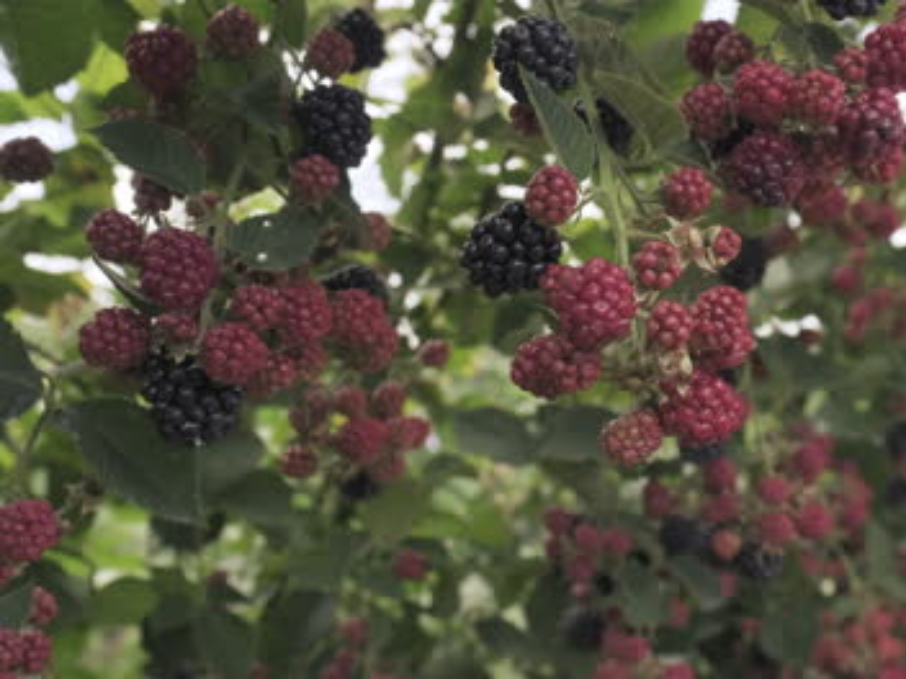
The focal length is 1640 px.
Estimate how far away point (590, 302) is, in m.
0.371
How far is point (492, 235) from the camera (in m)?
0.408
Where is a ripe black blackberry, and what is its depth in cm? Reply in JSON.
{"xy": [510, 250], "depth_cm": 40.8}
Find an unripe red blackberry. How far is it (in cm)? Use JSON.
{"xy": [590, 302], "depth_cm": 37.1}
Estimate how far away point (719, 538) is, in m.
0.580
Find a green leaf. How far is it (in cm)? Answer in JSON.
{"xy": [137, 459], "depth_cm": 43.7}
